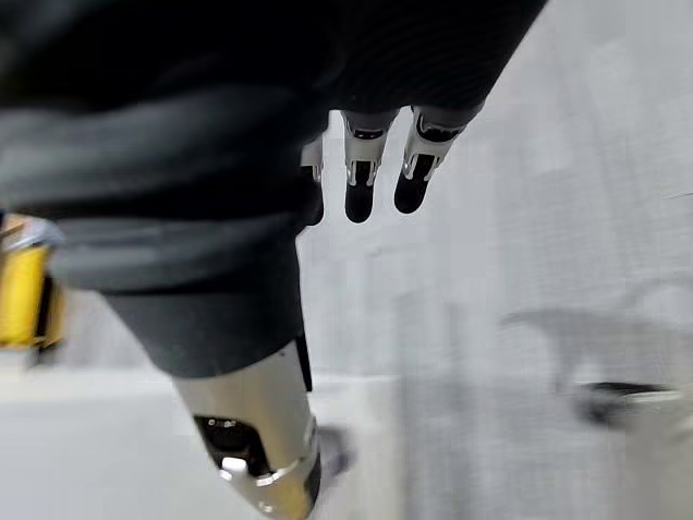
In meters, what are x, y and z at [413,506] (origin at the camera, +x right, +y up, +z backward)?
(0.104, -0.382, -0.493)

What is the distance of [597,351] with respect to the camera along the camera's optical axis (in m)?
0.412

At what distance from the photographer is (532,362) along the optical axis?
44.8 centimetres

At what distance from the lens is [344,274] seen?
2.190 ft

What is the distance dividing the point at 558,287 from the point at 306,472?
1.555 feet

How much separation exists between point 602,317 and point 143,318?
1.682 feet

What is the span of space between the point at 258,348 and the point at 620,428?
500 mm

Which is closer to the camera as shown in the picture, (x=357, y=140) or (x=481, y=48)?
(x=481, y=48)

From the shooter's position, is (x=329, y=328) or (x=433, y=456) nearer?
(x=433, y=456)

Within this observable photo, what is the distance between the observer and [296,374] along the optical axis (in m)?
0.071

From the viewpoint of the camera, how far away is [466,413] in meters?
0.478

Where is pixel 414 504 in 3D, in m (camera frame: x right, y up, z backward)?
(0.105, -0.378, -0.493)

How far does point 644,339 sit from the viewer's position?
1.274 ft

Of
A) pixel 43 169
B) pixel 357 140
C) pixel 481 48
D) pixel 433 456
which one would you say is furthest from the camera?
pixel 433 456

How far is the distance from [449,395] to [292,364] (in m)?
0.496

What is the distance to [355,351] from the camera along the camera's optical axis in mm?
613

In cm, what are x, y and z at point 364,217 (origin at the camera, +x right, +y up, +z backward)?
(1.0, 2.3, -18.4)

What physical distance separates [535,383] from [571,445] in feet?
0.259

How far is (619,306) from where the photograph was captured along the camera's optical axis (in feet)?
1.344

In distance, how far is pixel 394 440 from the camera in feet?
1.686

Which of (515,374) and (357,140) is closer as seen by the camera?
(357,140)

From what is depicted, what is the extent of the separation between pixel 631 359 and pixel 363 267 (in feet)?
1.343

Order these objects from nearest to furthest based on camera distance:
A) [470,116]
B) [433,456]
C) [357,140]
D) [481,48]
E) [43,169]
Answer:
[43,169]
[481,48]
[470,116]
[357,140]
[433,456]
